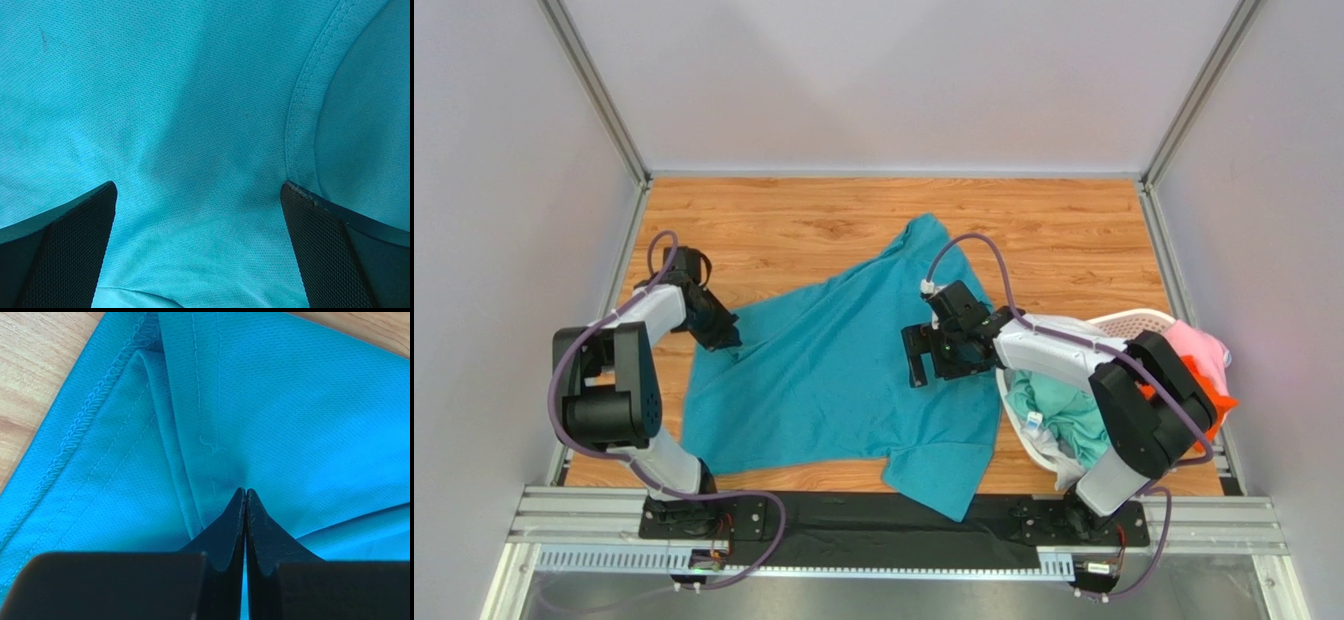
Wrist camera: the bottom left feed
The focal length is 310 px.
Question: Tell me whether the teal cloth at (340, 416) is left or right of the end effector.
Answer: right

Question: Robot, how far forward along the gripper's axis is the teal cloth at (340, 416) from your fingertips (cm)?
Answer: 2.7

